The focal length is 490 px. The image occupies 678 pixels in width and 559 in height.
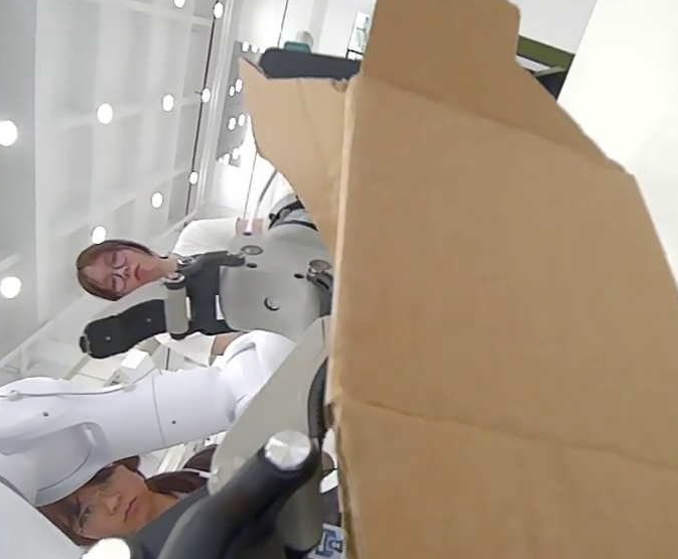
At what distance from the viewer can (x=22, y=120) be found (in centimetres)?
479.8

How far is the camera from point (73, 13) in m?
4.927

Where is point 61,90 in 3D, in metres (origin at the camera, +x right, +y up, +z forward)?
(-2.897, 1.966, 5.134)

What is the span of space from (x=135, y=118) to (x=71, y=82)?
3.698 ft

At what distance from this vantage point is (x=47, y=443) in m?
0.518

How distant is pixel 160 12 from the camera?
6136 millimetres

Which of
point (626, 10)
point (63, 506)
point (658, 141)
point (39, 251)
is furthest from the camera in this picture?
point (39, 251)

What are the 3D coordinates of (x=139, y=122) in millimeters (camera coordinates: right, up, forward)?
(-2604, 2025, 6403)

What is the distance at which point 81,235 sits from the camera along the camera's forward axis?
239.16 inches

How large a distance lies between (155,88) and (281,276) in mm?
7115

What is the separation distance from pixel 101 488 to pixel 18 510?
0.522 meters

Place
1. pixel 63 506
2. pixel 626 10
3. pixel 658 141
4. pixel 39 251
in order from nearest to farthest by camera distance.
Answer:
pixel 658 141
pixel 626 10
pixel 63 506
pixel 39 251

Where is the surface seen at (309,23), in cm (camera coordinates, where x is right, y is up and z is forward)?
(-41.1, 338.5, 652.7)

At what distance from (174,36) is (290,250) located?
7327 mm

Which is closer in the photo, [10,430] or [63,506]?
[10,430]

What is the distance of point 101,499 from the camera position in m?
0.847

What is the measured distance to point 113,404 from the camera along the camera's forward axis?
0.546 m

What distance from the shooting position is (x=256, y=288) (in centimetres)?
25.3

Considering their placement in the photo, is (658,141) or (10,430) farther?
(10,430)

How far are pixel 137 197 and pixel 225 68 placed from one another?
2241 millimetres

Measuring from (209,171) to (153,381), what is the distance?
23.654 feet

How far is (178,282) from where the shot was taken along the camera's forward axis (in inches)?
9.36
